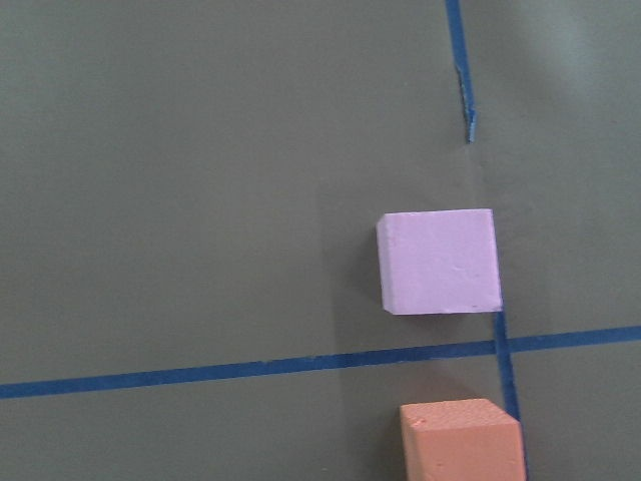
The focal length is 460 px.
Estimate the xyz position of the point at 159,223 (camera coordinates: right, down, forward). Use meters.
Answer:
(-0.124, -0.014, 0.360)

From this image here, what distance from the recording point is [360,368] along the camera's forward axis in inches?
13.44

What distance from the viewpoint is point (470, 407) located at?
31.5 centimetres

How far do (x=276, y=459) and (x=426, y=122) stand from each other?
0.901ft

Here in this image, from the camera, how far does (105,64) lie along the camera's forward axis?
37.4 cm

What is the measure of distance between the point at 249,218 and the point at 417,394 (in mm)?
180

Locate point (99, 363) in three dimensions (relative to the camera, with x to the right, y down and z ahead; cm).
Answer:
(-16.7, 9.1, 35.1)

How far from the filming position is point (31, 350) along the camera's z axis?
35.5 centimetres

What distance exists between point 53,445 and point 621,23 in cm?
53.9

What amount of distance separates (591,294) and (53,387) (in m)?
0.40

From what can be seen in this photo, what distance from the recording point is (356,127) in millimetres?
359

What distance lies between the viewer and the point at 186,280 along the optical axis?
1.163ft

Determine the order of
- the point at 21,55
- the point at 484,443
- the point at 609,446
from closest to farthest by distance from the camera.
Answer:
1. the point at 484,443
2. the point at 609,446
3. the point at 21,55

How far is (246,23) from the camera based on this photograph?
370 millimetres

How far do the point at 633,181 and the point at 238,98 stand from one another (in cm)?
30.4

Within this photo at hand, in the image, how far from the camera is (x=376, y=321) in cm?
34.4

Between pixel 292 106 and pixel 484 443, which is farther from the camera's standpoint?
pixel 292 106

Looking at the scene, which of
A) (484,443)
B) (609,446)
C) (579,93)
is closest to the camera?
(484,443)

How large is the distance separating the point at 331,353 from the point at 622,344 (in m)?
0.21

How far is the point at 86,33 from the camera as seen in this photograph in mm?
377

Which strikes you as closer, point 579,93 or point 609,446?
point 609,446

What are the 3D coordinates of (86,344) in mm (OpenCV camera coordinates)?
(-178, 77, 353)

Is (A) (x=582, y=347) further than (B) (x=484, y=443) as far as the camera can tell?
Yes
